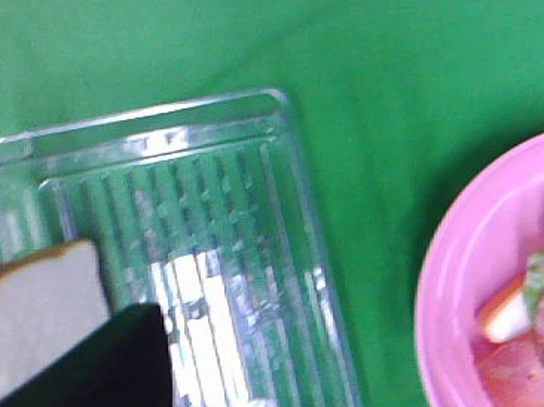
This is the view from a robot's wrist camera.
Assuming the gripper stays put, which way should the tray near column 189, row 192 be moved to align with it? Answer left or right.
Answer: right
Quick check: if the gripper pushes 0.1 m straight ahead, do the fingertips go beyond the tray near column 189, row 192?
Answer: no
